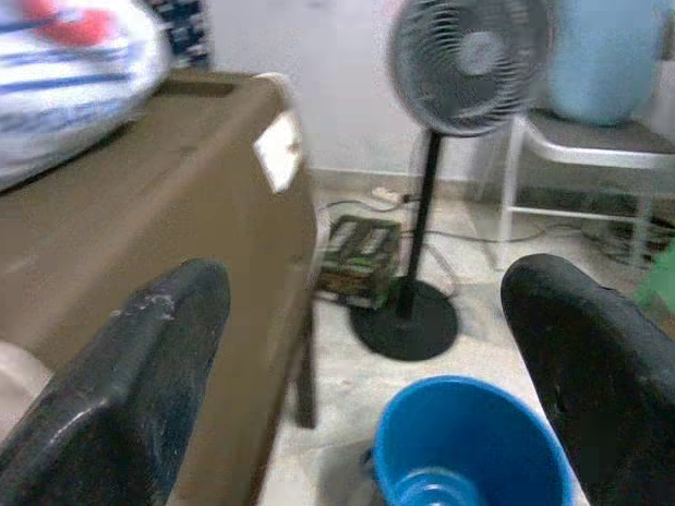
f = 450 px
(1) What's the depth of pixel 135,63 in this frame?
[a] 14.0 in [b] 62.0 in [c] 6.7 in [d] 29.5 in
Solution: [a] 14.0 in
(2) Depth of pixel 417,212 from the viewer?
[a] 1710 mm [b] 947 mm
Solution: [b] 947 mm
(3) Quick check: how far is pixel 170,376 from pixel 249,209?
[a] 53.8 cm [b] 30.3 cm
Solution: [b] 30.3 cm
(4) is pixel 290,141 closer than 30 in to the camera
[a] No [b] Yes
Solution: [b] Yes
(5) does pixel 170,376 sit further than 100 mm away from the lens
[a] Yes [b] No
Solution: [b] No
